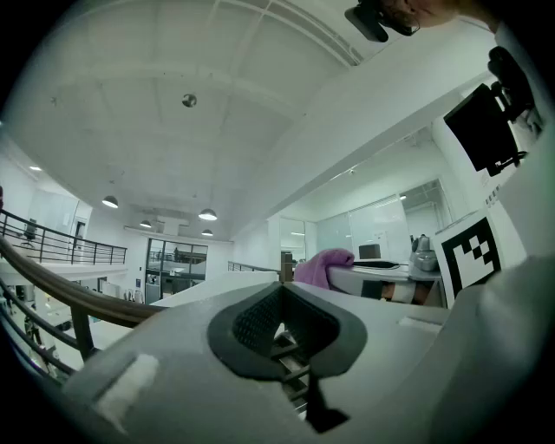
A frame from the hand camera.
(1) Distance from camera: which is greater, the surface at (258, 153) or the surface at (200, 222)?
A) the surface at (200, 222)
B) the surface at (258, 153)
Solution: A) the surface at (200, 222)
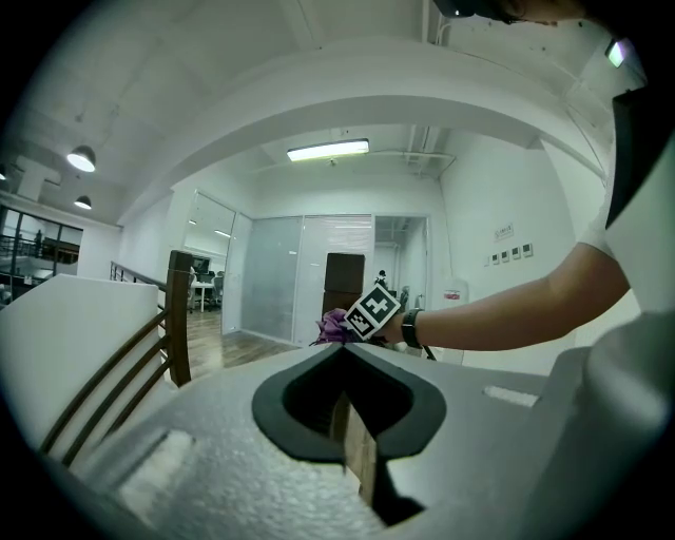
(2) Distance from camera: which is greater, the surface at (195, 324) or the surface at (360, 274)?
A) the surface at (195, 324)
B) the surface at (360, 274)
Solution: A) the surface at (195, 324)
